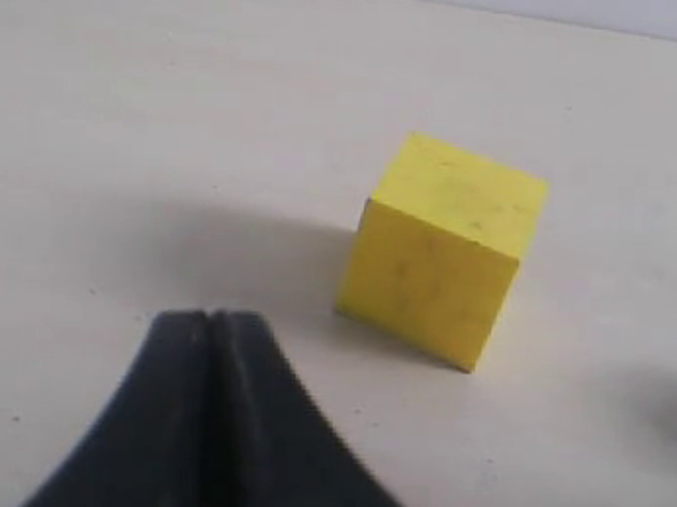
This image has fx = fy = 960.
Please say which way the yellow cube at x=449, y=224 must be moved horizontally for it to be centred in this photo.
left

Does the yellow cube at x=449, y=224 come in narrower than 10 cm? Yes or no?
yes

